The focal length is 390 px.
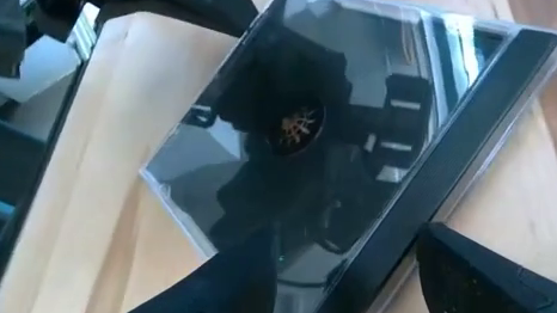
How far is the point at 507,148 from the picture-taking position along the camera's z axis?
116 millimetres

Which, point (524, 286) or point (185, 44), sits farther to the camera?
point (185, 44)

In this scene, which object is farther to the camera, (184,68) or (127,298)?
(184,68)

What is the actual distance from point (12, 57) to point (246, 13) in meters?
0.09

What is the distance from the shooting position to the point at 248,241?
8.9 cm

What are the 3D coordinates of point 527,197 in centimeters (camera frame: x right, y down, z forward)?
(7.2, 1.2, 10.5)

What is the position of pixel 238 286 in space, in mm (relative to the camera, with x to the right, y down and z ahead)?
(-7, 23, 68)

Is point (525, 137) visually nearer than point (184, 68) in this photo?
Yes

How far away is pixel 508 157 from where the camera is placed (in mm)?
114

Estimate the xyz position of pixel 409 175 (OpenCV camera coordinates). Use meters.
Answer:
(0.044, 0.006, 0.127)

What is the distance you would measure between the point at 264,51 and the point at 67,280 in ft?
0.59

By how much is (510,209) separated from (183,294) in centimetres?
9.3

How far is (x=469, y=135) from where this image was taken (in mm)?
120

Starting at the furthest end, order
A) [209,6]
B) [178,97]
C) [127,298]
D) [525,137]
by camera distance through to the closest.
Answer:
[178,97]
[127,298]
[209,6]
[525,137]

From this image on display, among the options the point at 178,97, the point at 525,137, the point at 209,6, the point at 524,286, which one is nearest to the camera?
the point at 524,286

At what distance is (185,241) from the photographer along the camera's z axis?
18.5 cm

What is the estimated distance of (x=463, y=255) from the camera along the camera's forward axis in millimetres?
76

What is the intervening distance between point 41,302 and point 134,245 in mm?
88

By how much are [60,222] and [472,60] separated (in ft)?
0.92

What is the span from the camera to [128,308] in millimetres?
193

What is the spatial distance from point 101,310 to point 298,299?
0.13 metres

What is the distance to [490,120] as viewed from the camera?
118mm

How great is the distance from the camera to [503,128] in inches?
4.57
